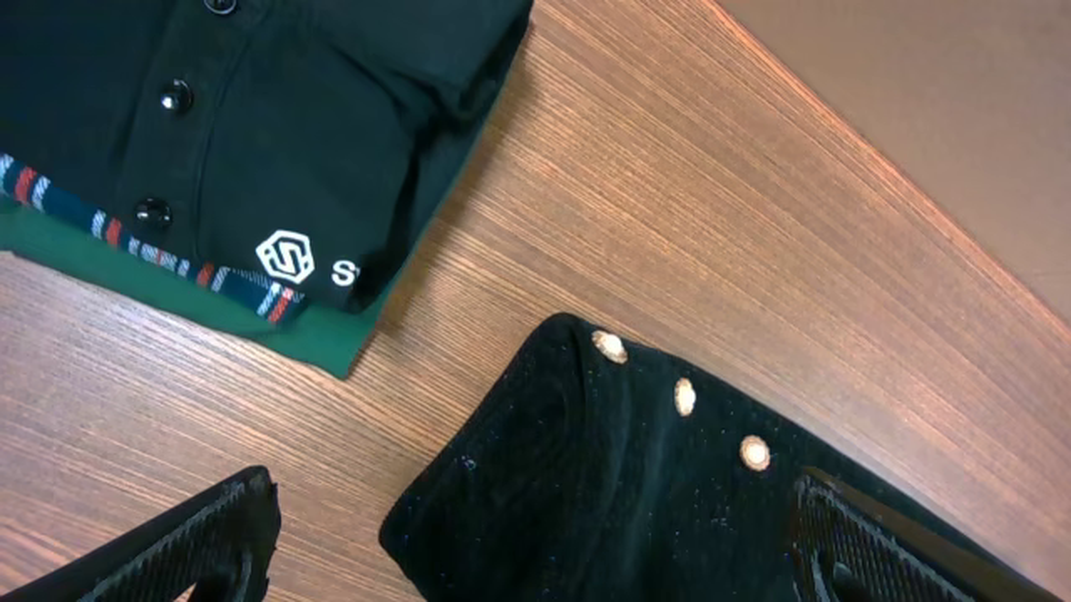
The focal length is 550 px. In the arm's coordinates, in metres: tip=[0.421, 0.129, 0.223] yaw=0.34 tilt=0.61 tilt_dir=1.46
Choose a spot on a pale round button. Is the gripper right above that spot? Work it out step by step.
Pale round button: at (753, 445)
Spot straight below the gripper: (416, 389)
Offset right in the picture ≈ 0.226 m
Offset up in the picture ≈ -0.041 m
Picture right, in the arm's axes = (cos(yaw), sin(yaw)) = (cos(0.34), sin(0.34)) = (0.943, 0.333)
Picture up, in the arm's axes = (-sin(yaw), cos(yaw)) = (-0.333, 0.943)
Move = offset right × picture right + offset up × picture up = 0.226 × (0.943, 0.333) + (-0.041) × (-0.333, 0.943) = (0.227, 0.037) m
Goal = tip + move = (0.421, 0.129) + (0.227, 0.037) = (0.648, 0.166) m
Distance to move = √(0.227² + 0.037²) = 0.230 m
Lined up (within 0.02 m)? 0.230 ≥ 0.02, so no
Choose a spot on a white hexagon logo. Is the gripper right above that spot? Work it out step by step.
White hexagon logo: at (285, 251)
Spot straight below the gripper: (416, 389)
Offset right in the picture ≈ -0.062 m
Offset up in the picture ≈ 0.062 m
Picture right, in the arm's axes = (cos(yaw), sin(yaw)) = (cos(0.34), sin(0.34)) = (0.943, 0.333)
Picture up, in the arm's axes = (-sin(yaw), cos(yaw)) = (-0.333, 0.943)
Move = offset right × picture right + offset up × picture up = -0.062 × (0.943, 0.333) + 0.062 × (-0.333, 0.943) = (-0.079, 0.038) m
Goal = tip + move = (0.421, 0.129) + (-0.079, 0.038) = (0.342, 0.167) m
Distance to move = √((-0.079)² + 0.038²) = 0.088 m
Lined up (within 0.02 m)? 0.088 ≥ 0.02, so no
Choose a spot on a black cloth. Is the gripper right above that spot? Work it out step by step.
Black cloth: at (313, 141)
Spot straight below the gripper: (416, 389)
Offset right in the picture ≈ -0.052 m
Offset up in the picture ≈ 0.107 m
Picture right, in the arm's axes = (cos(yaw), sin(yaw)) = (cos(0.34), sin(0.34)) = (0.943, 0.333)
Picture up, in the arm's axes = (-sin(yaw), cos(yaw)) = (-0.333, 0.943)
Move = offset right × picture right + offset up × picture up = -0.052 × (0.943, 0.333) + 0.107 × (-0.333, 0.943) = (-0.085, 0.084) m
Goal = tip + move = (0.421, 0.129) + (-0.085, 0.084) = (0.336, 0.213) m
Distance to move = √((-0.085)² + 0.084²) = 0.120 m
Lined up (within 0.02 m)? 0.120 ≥ 0.02, so no
